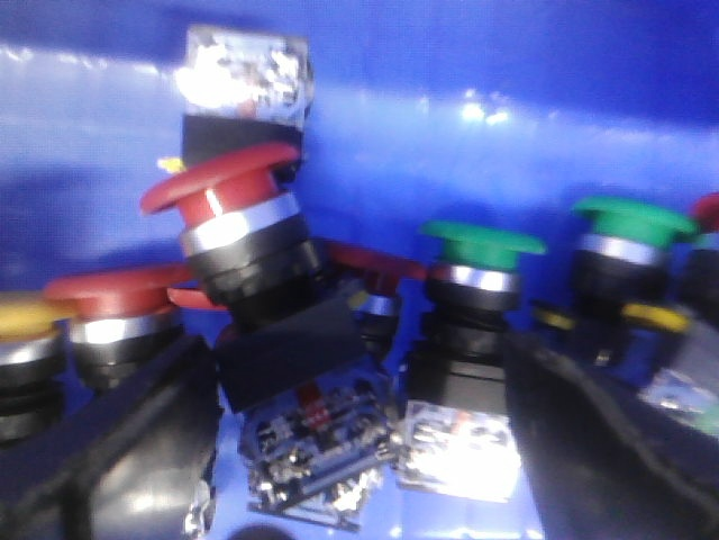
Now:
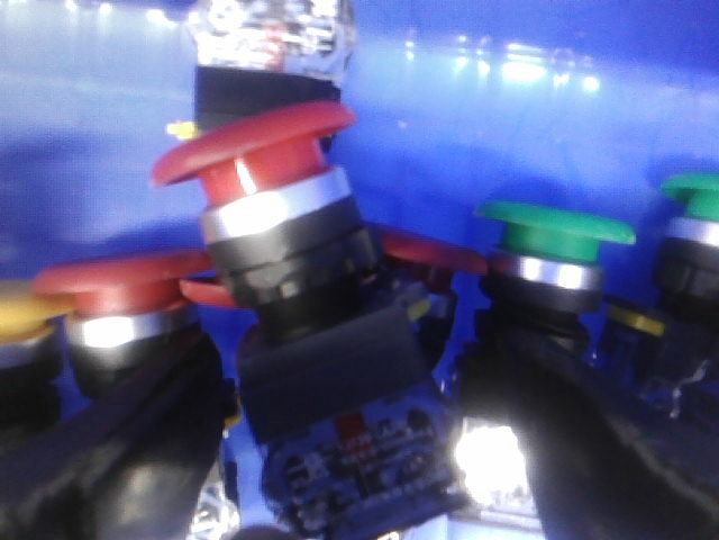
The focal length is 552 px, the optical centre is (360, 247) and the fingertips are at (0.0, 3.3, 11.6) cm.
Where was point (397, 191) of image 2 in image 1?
[355, 214]
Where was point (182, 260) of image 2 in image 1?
[169, 272]
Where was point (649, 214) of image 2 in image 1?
[562, 231]
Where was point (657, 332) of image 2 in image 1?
[567, 327]
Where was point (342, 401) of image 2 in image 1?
[300, 374]
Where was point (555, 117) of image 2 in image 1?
[486, 152]
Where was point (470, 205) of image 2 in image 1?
[416, 225]
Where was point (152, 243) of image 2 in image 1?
[142, 258]
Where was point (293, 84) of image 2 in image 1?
[262, 129]
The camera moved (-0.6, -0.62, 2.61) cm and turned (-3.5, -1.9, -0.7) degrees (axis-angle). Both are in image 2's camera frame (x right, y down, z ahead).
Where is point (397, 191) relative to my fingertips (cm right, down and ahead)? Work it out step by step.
Same point in image 1: (355, 214)
Lens distortion: small
Corrected for the turn = (355, 214) rotated by (3.5, 1.9, 0.7) degrees = (374, 180)
Disparity in x = 374 − 397 = -23 px
Pixels from centre = 374 − 360 = 14 px
Depth = (focal length × move right − pixels from centre × move ahead) ÷ disparity = (552 × (-0.6) − 14 × 2.61) ÷ (-23) = (-331.2 − 36.54) ÷ (-23) = -367.74 ÷ (-23) = 16.0 cm
Right of the camera = (x − centre x) × depth ÷ focal length = (397 − 360) × 16.0 ÷ 552 = 1.1 cm
Down from the camera = (y − centre y) × depth ÷ focal length = (191 − 247) × 16.0 ÷ 552 = -1.6 cm
Offset = (right, down, depth) − fingertips = (1.1, -1.6, 16.0) − (0.0, 3.3, 11.6) = (1.1, -4.9, 4.4) cm
Would closing now pinch that exact spot? no
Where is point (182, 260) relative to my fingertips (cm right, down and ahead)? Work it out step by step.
Same point in image 1: (169, 272)
Lens distortion: small
Corrected for the turn = (169, 272) rotated by (3.5, 1.9, 0.7) degrees = (189, 236)
Disparity in y = 236 − 260 = -24 px
Pixels from centre = 236 − 247 = -11 px
Depth = (focal length × move down − pixels from centre × move ahead) ÷ disparity = (552 × (-0.62) − (-11) × 2.61) ÷ (-24) = (-342.24 − (-28.71)) ÷ (-24) = -313.53 ÷ (-24) = 13.1 cm
Right of the camera = (x − centre x) × depth ÷ focal length = (182 − 360) × 13.1 ÷ 552 = -4.2 cm
Down from the camera = (y − centre y) × depth ÷ focal length = (260 − 247) × 13.1 ÷ 552 = 0.3 cm
Offset = (right, down, depth) − fingertips = (-4.2, 0.3, 13.1) − (0.0, 3.3, 11.6) = (-4.2, -3.0, 1.5) cm
Would closing now pinch that exact spot? no
